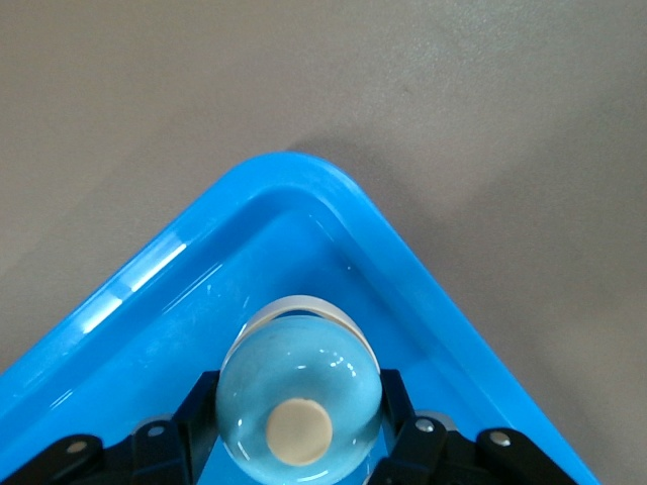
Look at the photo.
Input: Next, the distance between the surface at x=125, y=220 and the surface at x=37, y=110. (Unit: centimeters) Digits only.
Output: 6.5
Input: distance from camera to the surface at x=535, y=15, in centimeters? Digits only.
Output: 16.2
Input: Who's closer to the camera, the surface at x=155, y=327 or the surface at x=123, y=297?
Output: surface at x=123, y=297
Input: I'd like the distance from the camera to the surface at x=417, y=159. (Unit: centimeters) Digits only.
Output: 17.5
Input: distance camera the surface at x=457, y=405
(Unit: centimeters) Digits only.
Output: 18.8
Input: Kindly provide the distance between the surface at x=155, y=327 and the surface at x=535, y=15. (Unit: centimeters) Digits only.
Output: 22.3
